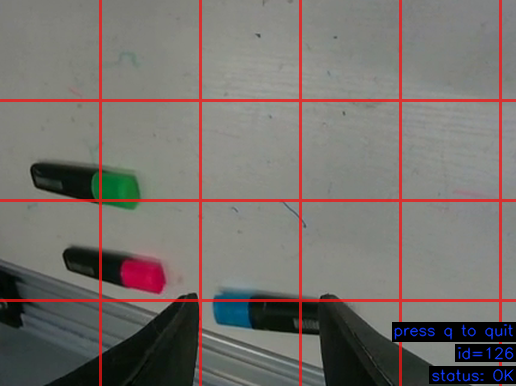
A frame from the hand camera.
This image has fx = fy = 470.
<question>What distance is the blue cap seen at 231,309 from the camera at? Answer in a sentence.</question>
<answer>The blue cap seen at 231,309 lies at roughly 36.2 centimetres from the camera.</answer>
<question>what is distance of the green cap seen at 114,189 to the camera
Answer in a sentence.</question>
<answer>The camera is separated from the green cap seen at 114,189 by 35.6 centimetres.</answer>
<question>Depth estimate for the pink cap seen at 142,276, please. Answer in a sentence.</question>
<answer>The range from the camera to the pink cap seen at 142,276 is 38.9 centimetres.</answer>
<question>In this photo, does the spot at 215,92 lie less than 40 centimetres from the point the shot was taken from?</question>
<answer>Yes</answer>
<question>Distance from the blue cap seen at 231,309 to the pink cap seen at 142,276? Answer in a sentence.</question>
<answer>The direct distance between the pink cap seen at 142,276 and the blue cap seen at 231,309 works out to 8.2 centimetres.</answer>
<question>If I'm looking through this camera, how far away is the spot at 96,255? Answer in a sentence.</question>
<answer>The distance from the camera to the spot at 96,255 is 41.5 centimetres.</answer>
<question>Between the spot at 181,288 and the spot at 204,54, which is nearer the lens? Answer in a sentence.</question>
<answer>For the spot at 204,54 versus the spot at 181,288, closer to the camera is the spot at 204,54.</answer>
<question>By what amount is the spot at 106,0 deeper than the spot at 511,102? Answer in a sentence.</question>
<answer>The depth of the spot at 106,0 exceeds that of the spot at 511,102 by 7.2 centimetres.</answer>
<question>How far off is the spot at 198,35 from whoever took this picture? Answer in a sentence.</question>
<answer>In camera coordinates, the spot at 198,35 has a depth of 28.7 centimetres.</answer>
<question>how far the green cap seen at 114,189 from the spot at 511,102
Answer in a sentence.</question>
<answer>Taking depth into account, the green cap seen at 114,189 and the spot at 511,102 are 26.9 centimetres apart.</answer>
